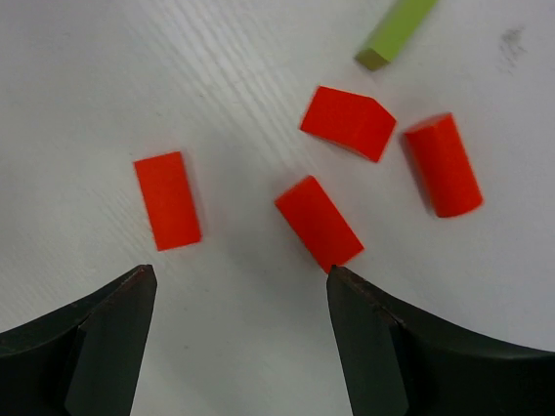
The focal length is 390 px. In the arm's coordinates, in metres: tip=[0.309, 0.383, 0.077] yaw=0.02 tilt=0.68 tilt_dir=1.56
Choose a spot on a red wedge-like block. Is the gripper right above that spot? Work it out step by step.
Red wedge-like block: at (349, 122)
Where the gripper would land: (238, 235)
Offset right in the picture ≈ 0.055 m
Offset up in the picture ≈ 0.060 m
Picture right, in the arm's axes = (cos(yaw), sin(yaw)) = (cos(0.02), sin(0.02)) = (1.000, 0.020)
Picture up, in the arm's axes = (-sin(yaw), cos(yaw)) = (-0.020, 1.000)
Move = offset right × picture right + offset up × picture up = 0.055 × (1.000, 0.020) + 0.060 × (-0.020, 1.000) = (0.054, 0.061) m
New position = tip + move = (0.309, 0.383) + (0.054, 0.061) = (0.363, 0.444) m
Length of the move = √(0.054² + 0.061²) = 0.081 m
Lined up (within 0.02 m)? 0.081 ≥ 0.02, so no
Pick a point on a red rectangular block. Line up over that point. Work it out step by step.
Red rectangular block: at (166, 201)
Where the gripper would land: (238, 235)
Offset right in the picture ≈ -0.039 m
Offset up in the picture ≈ 0.021 m
Picture right, in the arm's axes = (cos(yaw), sin(yaw)) = (cos(0.02), sin(0.02)) = (1.000, 0.020)
Picture up, in the arm's axes = (-sin(yaw), cos(yaw)) = (-0.020, 1.000)
Move = offset right × picture right + offset up × picture up = -0.039 × (1.000, 0.020) + 0.021 × (-0.020, 1.000) = (-0.039, 0.020) m
New position = tip + move = (0.309, 0.383) + (-0.039, 0.020) = (0.270, 0.403) m
Length of the move = √((-0.039)² + 0.020²) = 0.044 m
Lined up to begin with (within 0.02 m)? 0.044 ≥ 0.02, so no
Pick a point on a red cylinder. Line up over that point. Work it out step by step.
Red cylinder: at (443, 163)
Where the gripper would land: (238, 235)
Offset right in the picture ≈ 0.102 m
Offset up in the picture ≈ 0.040 m
Picture right, in the arm's axes = (cos(yaw), sin(yaw)) = (cos(0.02), sin(0.02)) = (1.000, 0.020)
Picture up, in the arm's axes = (-sin(yaw), cos(yaw)) = (-0.020, 1.000)
Move = offset right × picture right + offset up × picture up = 0.102 × (1.000, 0.020) + 0.040 × (-0.020, 1.000) = (0.101, 0.042) m
New position = tip + move = (0.309, 0.383) + (0.101, 0.042) = (0.410, 0.425) m
Length of the move = √(0.101² + 0.042²) = 0.109 m
Lined up to begin with (within 0.02 m)? 0.109 ≥ 0.02, so no
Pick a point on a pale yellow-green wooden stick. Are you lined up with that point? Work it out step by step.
Pale yellow-green wooden stick: at (399, 27)
Where the gripper would land: (238, 235)
Offset right in the picture ≈ 0.074 m
Offset up in the picture ≈ 0.102 m
Picture right, in the arm's axes = (cos(yaw), sin(yaw)) = (cos(0.02), sin(0.02)) = (1.000, 0.020)
Picture up, in the arm's axes = (-sin(yaw), cos(yaw)) = (-0.020, 1.000)
Move = offset right × picture right + offset up × picture up = 0.074 × (1.000, 0.020) + 0.102 × (-0.020, 1.000) = (0.072, 0.103) m
New position = tip + move = (0.309, 0.383) + (0.072, 0.103) = (0.381, 0.486) m
Length of the move = √(0.072² + 0.103²) = 0.126 m
Lined up (within 0.02 m)? 0.126 ≥ 0.02, so no
